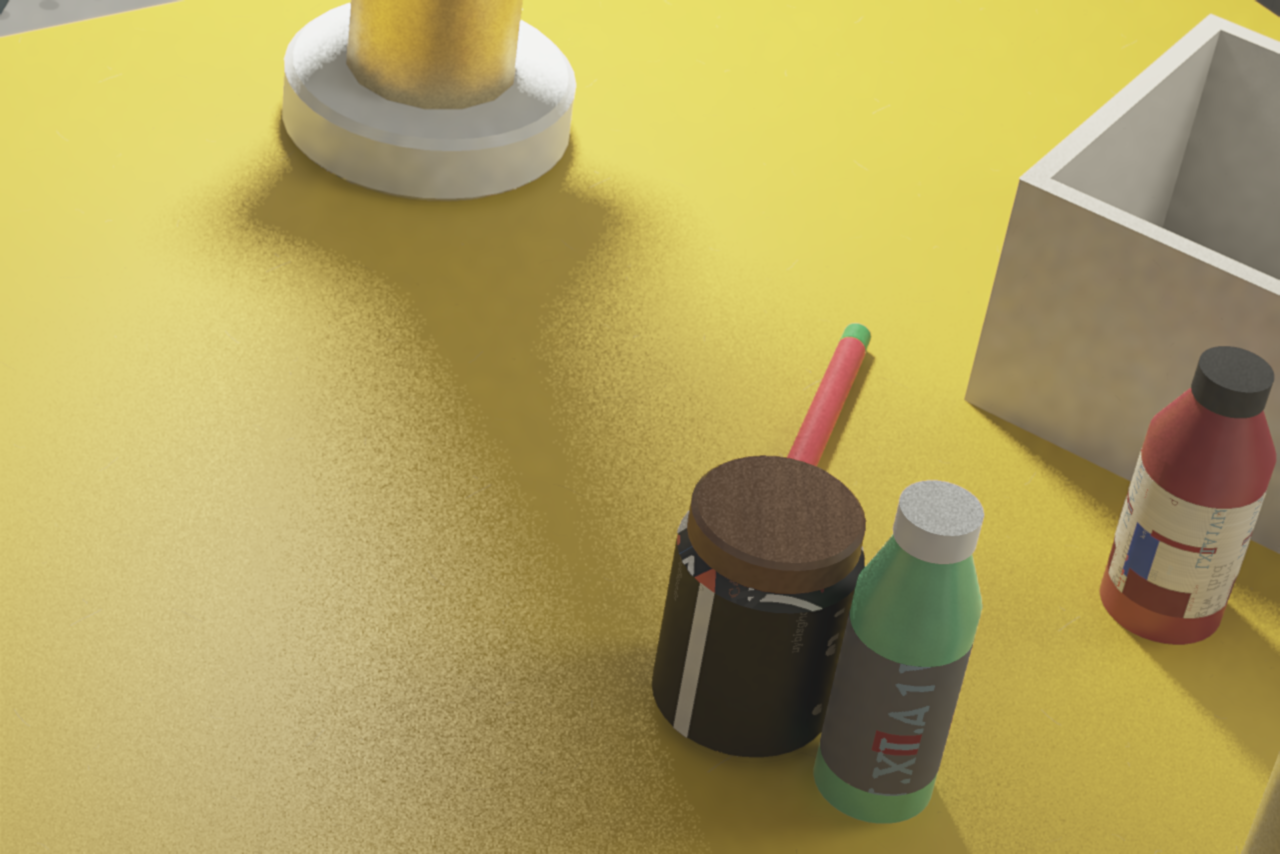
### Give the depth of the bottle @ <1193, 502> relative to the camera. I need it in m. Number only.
1.073

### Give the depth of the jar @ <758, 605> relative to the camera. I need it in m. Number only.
0.981

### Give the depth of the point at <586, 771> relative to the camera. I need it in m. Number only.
1.018

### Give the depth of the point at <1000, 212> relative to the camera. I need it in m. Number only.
1.361

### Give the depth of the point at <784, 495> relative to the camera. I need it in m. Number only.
1.003

